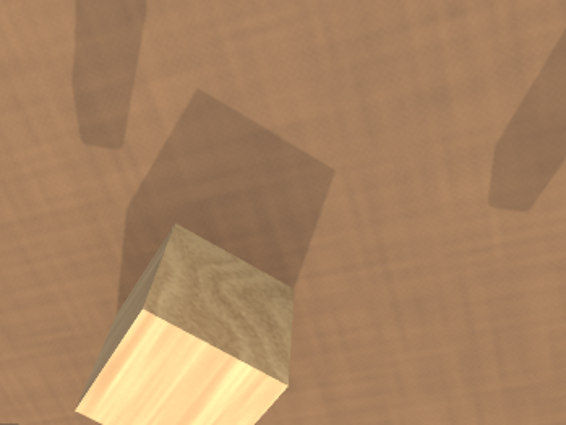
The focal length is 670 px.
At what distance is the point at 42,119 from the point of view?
12.7 cm

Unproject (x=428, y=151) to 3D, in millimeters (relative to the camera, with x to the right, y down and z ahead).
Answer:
(27, -11, 127)

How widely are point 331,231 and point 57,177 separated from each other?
56mm

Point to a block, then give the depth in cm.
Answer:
(193, 352), 11.6 cm

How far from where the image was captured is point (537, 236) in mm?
134

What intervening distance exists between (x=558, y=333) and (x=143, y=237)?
0.089 m

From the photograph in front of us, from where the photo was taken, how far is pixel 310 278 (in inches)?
5.58

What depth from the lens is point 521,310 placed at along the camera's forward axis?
5.63 inches

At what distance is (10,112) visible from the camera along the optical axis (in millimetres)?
127

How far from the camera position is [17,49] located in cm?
12.1

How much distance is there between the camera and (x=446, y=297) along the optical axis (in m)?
0.142

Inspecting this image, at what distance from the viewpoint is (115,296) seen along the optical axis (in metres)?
0.147

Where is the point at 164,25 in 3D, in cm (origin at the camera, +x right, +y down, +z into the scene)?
(-2.1, -3.3, 11.7)
